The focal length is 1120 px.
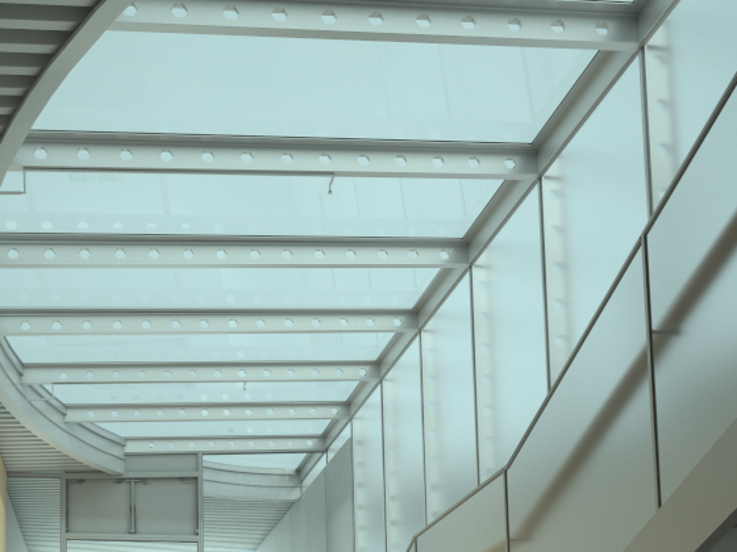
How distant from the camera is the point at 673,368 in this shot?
3833 mm

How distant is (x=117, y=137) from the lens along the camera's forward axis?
8.88m

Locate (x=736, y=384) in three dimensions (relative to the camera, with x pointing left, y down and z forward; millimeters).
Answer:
(-1097, 316, 3445)

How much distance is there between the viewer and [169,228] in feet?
34.0

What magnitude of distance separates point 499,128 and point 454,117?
0.42 metres

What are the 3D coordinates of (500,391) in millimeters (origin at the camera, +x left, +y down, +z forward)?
(-1159, 972, 10028)

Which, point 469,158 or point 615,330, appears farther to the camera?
point 469,158

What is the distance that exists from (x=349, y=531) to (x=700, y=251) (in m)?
12.0

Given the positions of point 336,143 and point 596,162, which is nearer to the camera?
point 596,162

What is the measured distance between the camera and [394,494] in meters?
13.2

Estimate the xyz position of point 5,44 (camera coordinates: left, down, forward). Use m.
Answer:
(2.01, -1.22, 6.89)

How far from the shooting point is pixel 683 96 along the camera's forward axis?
749 cm

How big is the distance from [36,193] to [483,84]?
11.8 ft

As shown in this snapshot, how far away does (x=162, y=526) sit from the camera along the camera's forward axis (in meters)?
16.3

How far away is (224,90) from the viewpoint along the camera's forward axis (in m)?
8.50

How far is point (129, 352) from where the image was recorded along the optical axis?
1320cm

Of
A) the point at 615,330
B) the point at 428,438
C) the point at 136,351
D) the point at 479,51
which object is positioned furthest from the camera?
the point at 136,351

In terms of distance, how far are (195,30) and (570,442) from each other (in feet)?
13.1

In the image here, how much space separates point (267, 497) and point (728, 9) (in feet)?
36.9

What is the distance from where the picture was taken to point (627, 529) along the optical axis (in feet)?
13.1

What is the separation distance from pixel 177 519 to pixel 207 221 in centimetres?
733

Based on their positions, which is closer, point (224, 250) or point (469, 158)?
point (469, 158)

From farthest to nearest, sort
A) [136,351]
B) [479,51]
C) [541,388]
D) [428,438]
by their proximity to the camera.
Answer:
[136,351] → [428,438] → [541,388] → [479,51]
